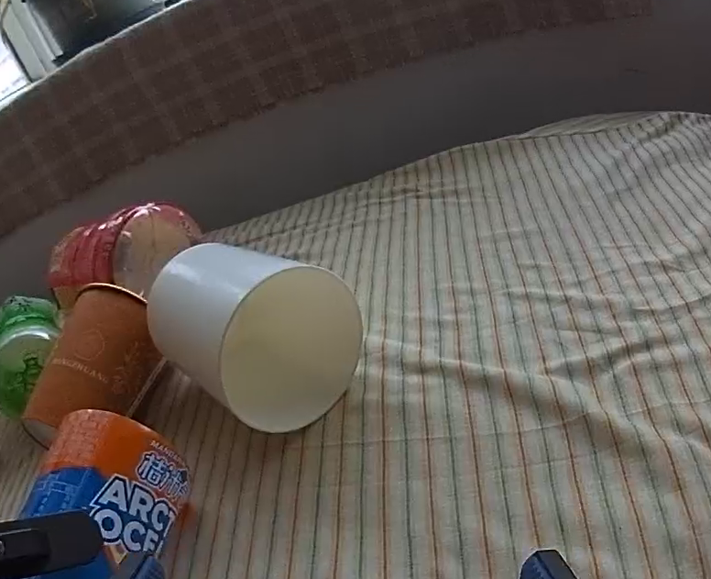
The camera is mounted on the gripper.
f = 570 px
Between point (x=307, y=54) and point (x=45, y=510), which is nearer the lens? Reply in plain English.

Between point (x=307, y=54) and point (x=45, y=510), the nearer to the camera turns out to be point (x=45, y=510).

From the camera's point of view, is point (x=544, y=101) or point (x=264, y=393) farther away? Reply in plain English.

Seen from the camera, of point (x=264, y=393) and point (x=544, y=101) the further one is point (x=544, y=101).

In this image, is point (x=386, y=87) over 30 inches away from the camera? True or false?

false

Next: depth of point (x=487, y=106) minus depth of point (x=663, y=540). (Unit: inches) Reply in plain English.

Relative to the camera, point (x=487, y=106) is deeper than point (x=663, y=540) by 13.8 inches.

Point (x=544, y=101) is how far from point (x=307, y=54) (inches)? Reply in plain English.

Straight-line distance, point (x=307, y=54) to point (x=544, y=101): 8.6 inches.

